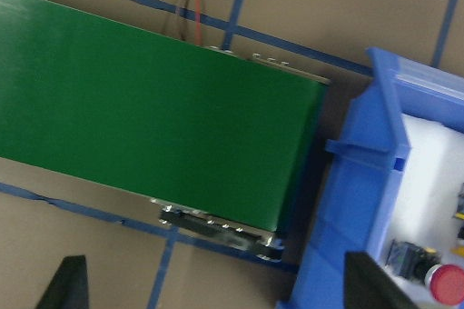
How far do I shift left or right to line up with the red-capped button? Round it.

right by 9 inches

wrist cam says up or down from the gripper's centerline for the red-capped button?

down

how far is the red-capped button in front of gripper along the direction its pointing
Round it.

8 inches

